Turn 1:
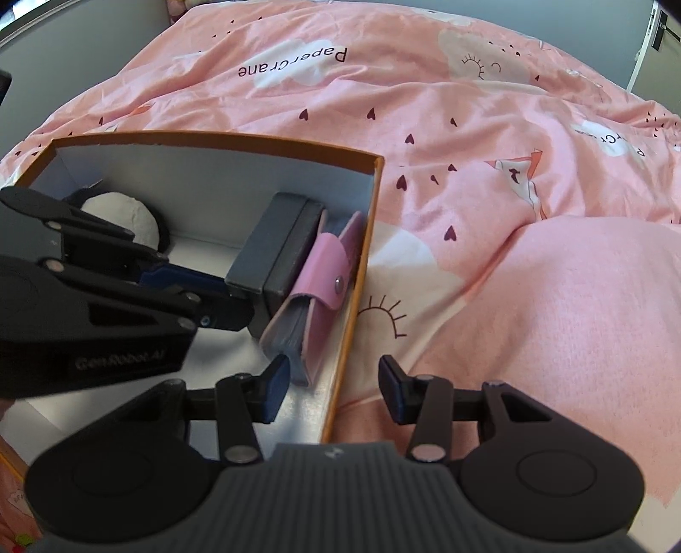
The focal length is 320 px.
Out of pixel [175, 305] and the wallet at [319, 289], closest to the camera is pixel [175, 305].
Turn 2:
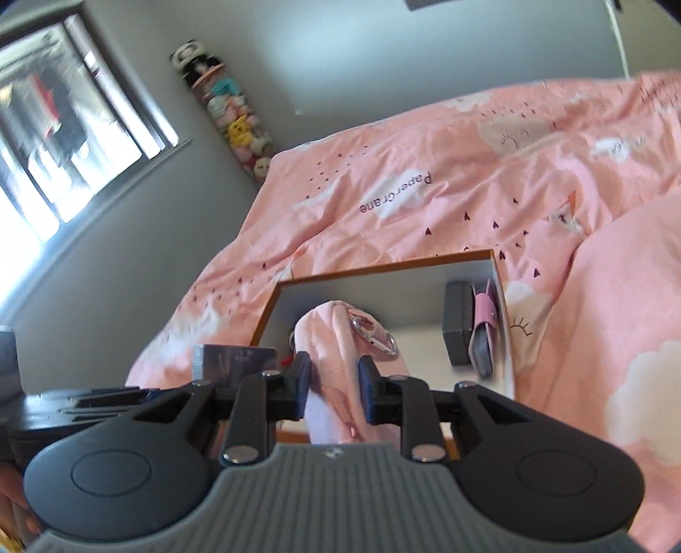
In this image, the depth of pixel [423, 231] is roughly 21.4 in.
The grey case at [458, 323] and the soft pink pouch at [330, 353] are 9.7 in apart.
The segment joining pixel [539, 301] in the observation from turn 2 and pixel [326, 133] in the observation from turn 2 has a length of 76.3 in.
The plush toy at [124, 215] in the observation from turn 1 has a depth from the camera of 7.9 in.
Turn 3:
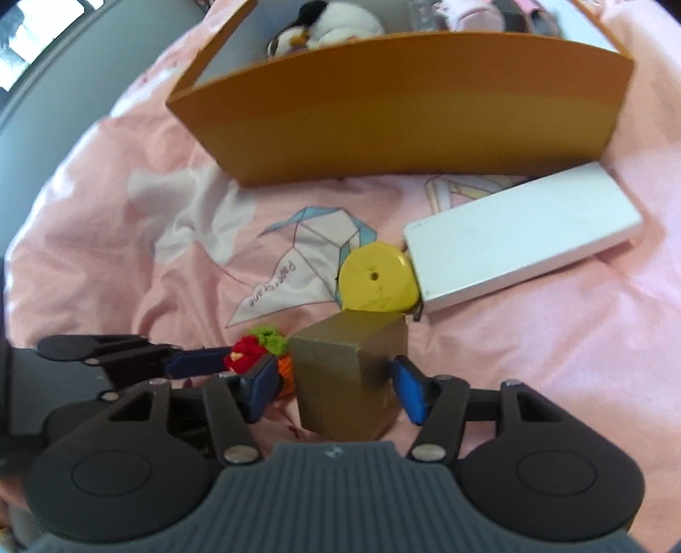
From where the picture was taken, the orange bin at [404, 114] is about 6.7 in away.
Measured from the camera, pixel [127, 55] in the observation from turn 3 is 39.6 in away.
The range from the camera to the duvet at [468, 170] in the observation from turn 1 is 11.6 in.
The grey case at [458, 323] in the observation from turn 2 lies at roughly 13.3 in from the camera.
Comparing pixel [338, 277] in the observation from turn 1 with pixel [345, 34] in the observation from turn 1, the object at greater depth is pixel [345, 34] in the observation from turn 1.
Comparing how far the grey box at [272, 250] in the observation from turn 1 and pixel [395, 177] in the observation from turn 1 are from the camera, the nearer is the grey box at [272, 250] in the observation from turn 1.
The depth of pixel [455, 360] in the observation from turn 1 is 7.1 in.
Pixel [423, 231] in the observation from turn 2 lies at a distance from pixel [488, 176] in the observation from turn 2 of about 8.7 in.
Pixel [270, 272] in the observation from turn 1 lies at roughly 6.8 in from the camera.
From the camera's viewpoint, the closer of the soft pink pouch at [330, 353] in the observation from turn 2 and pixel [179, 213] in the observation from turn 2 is the soft pink pouch at [330, 353] in the observation from turn 2.
